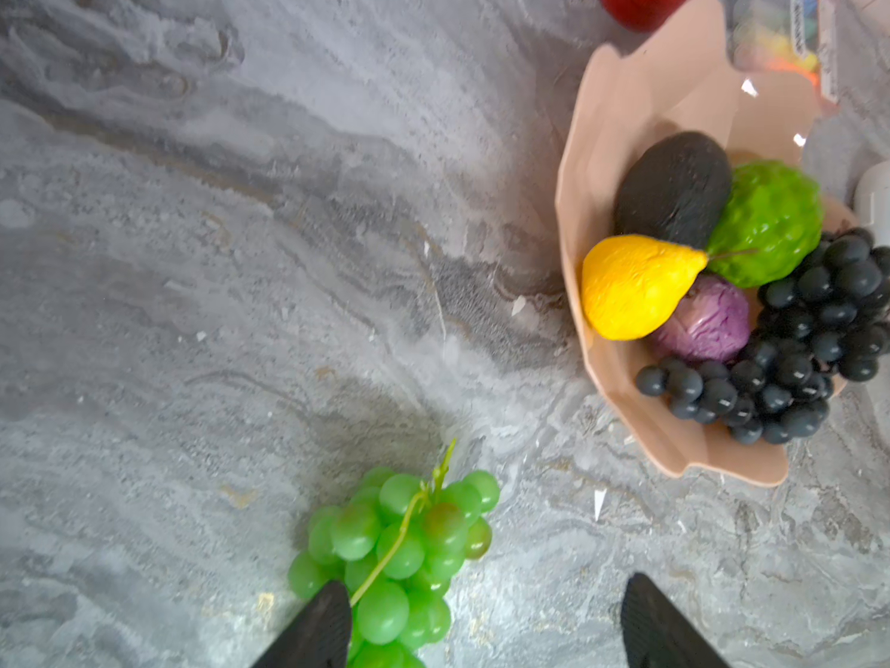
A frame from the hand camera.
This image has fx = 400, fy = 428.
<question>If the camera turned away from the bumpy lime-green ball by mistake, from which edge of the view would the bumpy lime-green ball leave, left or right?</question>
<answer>right</answer>
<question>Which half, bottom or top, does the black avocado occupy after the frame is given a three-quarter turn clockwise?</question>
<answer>top</answer>
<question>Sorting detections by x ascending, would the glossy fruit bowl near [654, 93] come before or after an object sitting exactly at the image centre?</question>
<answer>after</answer>
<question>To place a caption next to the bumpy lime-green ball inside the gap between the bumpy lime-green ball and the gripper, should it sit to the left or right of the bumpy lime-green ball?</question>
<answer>left</answer>
